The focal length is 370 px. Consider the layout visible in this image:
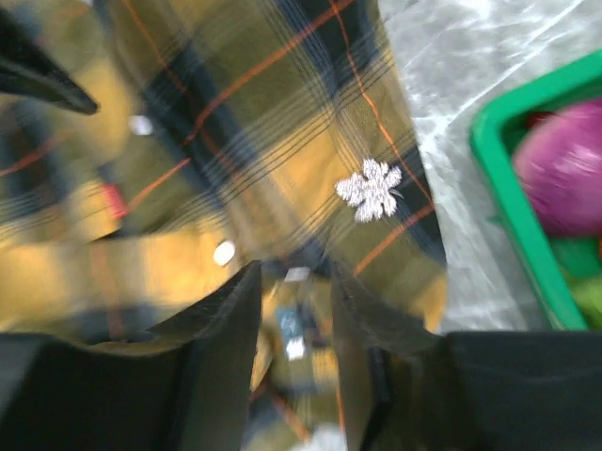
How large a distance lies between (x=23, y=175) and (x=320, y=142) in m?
0.212

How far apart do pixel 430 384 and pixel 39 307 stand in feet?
0.814

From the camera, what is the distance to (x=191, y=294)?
234 mm

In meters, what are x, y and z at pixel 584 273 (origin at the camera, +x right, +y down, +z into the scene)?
(0.173, 0.032, 0.229)

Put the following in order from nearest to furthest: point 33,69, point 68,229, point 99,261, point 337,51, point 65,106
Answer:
point 33,69
point 65,106
point 337,51
point 99,261
point 68,229

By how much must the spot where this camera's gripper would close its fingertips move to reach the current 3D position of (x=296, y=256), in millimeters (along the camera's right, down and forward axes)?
(-2, 2, 80)

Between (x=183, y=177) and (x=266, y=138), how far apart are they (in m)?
0.064

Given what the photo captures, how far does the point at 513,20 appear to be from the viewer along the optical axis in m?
0.229

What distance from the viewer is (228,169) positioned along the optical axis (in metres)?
0.225

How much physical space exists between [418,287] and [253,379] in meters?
0.119

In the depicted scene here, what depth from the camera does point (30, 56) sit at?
0.140 metres

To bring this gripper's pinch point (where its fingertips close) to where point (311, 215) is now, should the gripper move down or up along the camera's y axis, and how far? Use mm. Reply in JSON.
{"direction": "up", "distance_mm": 23}

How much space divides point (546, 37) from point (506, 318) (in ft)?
0.594

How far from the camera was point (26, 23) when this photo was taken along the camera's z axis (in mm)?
255

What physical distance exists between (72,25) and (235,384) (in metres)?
0.267

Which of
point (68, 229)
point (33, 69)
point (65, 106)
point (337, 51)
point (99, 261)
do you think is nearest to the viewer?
point (33, 69)

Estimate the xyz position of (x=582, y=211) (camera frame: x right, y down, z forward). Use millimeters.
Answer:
(134, -6, 179)

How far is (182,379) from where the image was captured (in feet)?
0.183

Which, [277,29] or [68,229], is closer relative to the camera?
[277,29]

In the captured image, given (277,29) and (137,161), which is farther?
(137,161)

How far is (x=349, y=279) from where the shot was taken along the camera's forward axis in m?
0.119

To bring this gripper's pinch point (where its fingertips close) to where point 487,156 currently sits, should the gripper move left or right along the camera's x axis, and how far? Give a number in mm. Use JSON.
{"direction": "right", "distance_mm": 93}

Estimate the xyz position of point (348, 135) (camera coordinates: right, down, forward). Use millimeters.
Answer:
(24, -53, 225)

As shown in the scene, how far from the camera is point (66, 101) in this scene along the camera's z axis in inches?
6.88

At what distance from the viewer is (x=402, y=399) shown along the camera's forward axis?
0.045 metres

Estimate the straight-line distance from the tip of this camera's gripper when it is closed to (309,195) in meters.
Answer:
0.081

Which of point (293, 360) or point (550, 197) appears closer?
point (550, 197)
